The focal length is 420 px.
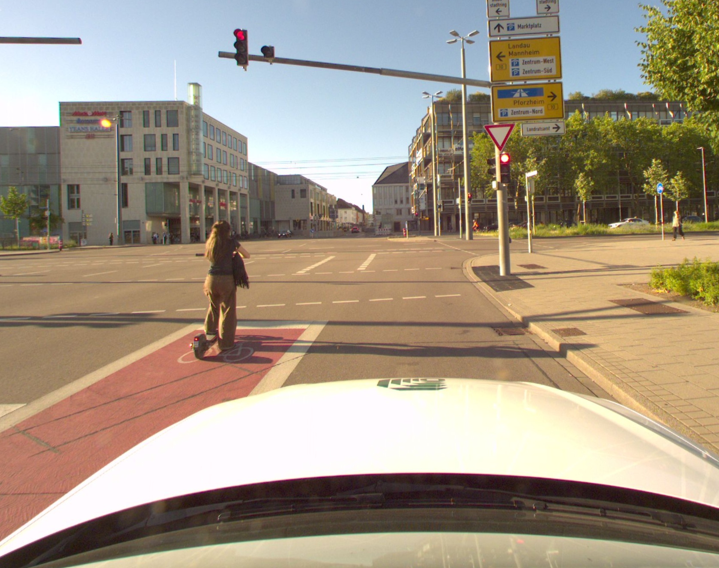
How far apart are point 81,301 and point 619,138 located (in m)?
59.6

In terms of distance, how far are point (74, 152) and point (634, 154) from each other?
84.0 m

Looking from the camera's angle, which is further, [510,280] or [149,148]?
[149,148]

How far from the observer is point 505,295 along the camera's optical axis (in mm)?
8122

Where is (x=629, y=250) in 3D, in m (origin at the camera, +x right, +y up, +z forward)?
(10.97, 1.27, 15.66)

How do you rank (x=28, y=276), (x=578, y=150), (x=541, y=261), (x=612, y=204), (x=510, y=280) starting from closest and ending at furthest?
1. (x=510, y=280)
2. (x=541, y=261)
3. (x=28, y=276)
4. (x=578, y=150)
5. (x=612, y=204)

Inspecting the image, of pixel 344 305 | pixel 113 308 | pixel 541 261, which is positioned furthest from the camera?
pixel 541 261

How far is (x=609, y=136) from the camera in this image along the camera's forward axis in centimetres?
4841

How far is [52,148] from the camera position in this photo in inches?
2508

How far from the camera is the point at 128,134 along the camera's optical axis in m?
62.9

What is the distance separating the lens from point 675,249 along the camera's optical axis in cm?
1493

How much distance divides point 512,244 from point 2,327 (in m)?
21.9

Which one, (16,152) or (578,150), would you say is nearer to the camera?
(578,150)

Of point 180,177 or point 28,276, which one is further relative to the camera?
point 180,177

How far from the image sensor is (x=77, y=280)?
13.4 m

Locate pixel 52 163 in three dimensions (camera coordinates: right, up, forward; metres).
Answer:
(-43.97, 17.53, 63.88)

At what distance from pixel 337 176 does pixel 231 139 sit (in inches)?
2051

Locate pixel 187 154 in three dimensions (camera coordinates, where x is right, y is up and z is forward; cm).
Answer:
(-2556, 1949, 6390)

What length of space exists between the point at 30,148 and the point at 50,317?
72742 millimetres

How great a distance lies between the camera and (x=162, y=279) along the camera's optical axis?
1289 centimetres

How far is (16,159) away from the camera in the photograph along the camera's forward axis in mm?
63954

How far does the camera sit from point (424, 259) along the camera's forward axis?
53.4 ft

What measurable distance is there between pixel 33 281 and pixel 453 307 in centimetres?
1277
